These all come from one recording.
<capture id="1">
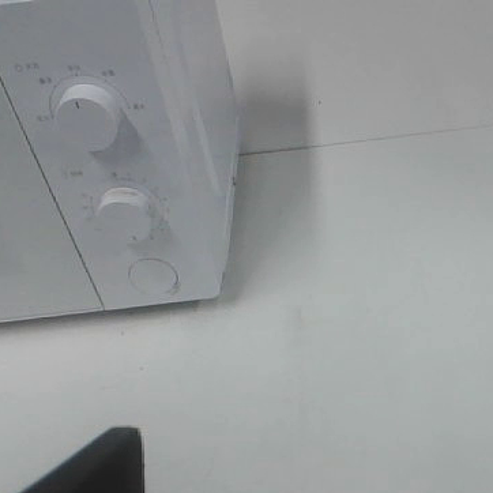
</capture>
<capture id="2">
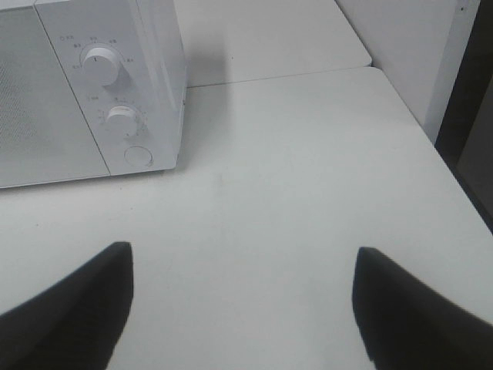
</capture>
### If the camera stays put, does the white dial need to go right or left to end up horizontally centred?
right

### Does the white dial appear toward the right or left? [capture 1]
left

